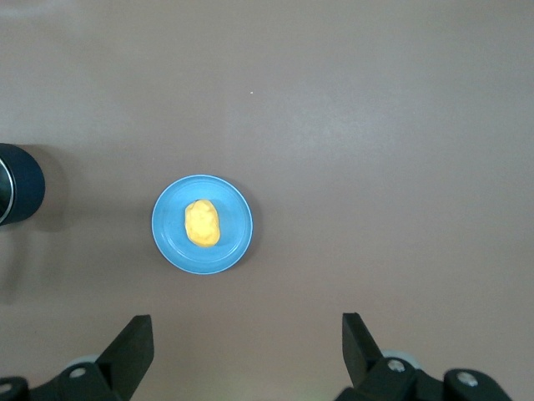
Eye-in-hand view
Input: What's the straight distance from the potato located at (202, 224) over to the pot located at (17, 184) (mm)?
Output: I'd say 336 mm.
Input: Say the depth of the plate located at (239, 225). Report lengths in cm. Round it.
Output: 63 cm or so.
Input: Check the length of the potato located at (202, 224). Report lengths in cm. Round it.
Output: 9 cm end to end.
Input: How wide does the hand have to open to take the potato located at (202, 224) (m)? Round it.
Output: Around 0.06 m, I'd say.
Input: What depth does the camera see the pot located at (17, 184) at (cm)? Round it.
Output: It's 57 cm away.
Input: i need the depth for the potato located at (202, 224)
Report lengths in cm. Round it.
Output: The potato located at (202, 224) sits about 59 cm away.
